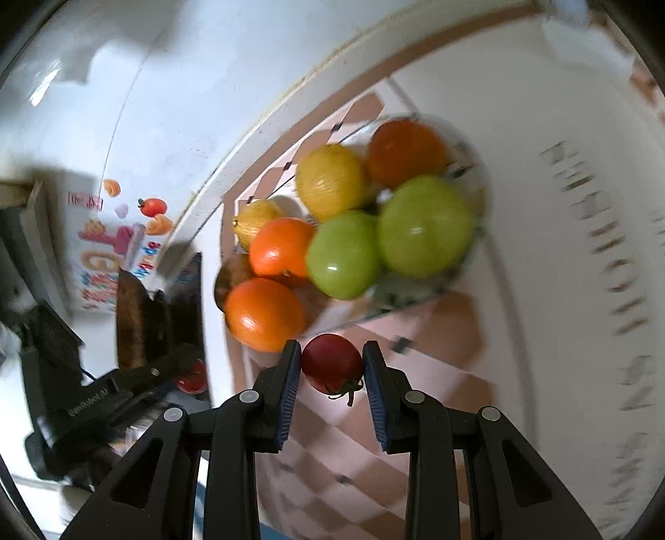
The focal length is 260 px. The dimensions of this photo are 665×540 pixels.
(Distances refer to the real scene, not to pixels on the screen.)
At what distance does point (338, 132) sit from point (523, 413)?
314mm

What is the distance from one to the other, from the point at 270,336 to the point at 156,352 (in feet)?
1.051

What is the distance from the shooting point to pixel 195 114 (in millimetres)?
254

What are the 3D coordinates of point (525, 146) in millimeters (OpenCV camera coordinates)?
(146, -101, 130)

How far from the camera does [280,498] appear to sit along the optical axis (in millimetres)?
240

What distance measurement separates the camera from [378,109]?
0.733ft

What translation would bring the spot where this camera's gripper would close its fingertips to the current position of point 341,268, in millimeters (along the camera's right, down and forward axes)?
(5, -45, 30)

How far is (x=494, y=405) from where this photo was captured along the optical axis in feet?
0.428

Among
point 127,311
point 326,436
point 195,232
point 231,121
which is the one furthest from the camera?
point 195,232

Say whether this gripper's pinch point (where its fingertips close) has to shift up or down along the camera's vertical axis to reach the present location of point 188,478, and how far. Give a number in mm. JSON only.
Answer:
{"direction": "down", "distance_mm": 19}

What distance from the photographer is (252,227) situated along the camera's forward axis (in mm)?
227

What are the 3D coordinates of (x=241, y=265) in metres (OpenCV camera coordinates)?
(-0.084, -0.015, 0.230)

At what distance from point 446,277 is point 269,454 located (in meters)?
0.286

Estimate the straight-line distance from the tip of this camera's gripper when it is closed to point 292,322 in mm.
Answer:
61

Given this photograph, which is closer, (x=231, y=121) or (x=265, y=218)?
(x=265, y=218)

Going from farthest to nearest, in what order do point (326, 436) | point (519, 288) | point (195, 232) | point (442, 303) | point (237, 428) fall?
point (195, 232) > point (326, 436) > point (442, 303) > point (519, 288) > point (237, 428)

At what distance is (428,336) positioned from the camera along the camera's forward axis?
0.559ft

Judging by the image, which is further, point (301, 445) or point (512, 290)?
point (301, 445)

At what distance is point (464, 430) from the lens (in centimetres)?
6.3

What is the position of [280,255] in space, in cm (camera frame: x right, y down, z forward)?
(-3.8, -2.0, 19.3)

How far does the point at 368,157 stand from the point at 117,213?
495 mm

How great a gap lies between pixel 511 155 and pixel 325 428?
282 mm

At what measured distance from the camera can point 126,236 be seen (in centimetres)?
43.6

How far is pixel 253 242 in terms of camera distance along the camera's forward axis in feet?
0.669

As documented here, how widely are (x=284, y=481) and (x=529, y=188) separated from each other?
381 mm

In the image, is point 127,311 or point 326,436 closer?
point 326,436

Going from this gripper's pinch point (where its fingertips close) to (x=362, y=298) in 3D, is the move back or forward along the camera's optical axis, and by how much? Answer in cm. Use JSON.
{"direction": "forward", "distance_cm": 6.6}
